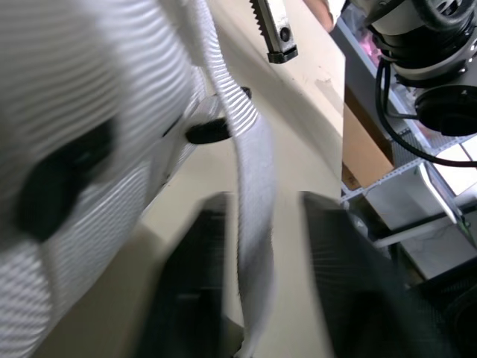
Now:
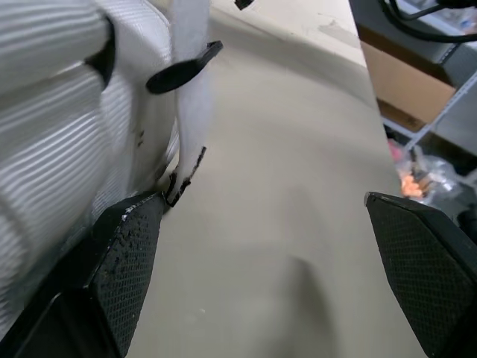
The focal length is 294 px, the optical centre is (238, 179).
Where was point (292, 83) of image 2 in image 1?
[281, 133]
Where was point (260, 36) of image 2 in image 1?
[266, 73]
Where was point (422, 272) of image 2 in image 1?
on the gripper
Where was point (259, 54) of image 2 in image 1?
[261, 92]
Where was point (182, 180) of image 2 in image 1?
moved
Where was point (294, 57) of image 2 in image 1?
[289, 105]
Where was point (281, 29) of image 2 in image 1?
[285, 71]
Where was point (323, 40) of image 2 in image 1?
[316, 96]
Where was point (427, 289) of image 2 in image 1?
on the gripper
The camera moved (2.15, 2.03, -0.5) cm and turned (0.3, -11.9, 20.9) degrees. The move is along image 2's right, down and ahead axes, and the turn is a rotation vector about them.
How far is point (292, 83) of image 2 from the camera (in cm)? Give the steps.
Match in image 1: (281, 133)
Lens distortion: small
With the camera's turn undone = (281, 133) rotated by (-0.3, 11.9, -20.9) degrees = (324, 108)
Parallax in x = 324 − 292 = 32 px
Pixels from centre = 324 − 238 = 86 px
Depth = (focal length × move right − pixels from centre × move ahead) / parallax = (294 × 2.15 − 86 × (-0.5)) / 32 = (632.1 − (-43)) / 32 = 675.1 / 32 = 21.1 cm
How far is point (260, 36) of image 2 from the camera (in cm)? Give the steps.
Match in image 1: (266, 73)
Lens distortion: small
With the camera's turn undone = (266, 73) rotated by (-0.3, 11.9, -20.9) degrees = (287, 57)
Parallax in x = 287 − 260 = 27 px
Pixels from centre = 287 − 238 = 49 px
Depth = (focal length × move right − pixels from centre × move ahead) / parallax = (294 × 2.15 − 49 × (-0.5)) / 27 = (632.1 − (-24.5)) / 27 = 656.6 / 27 = 24.3 cm
